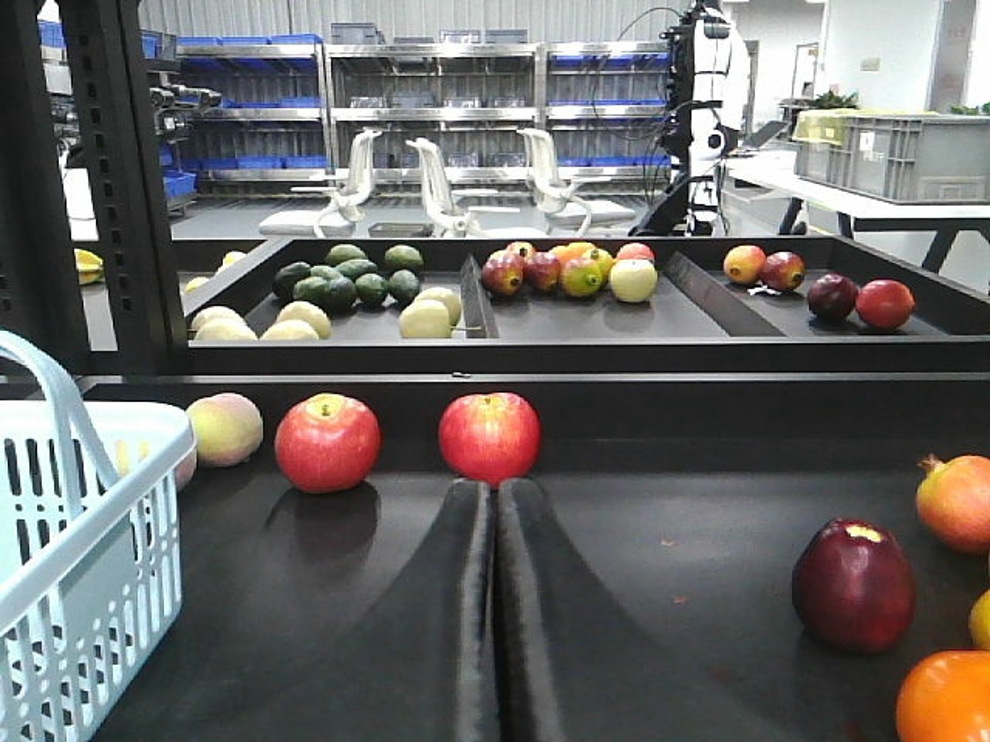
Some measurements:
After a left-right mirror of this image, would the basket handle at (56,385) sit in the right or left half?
right
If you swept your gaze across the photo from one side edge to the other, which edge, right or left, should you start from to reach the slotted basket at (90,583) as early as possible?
left
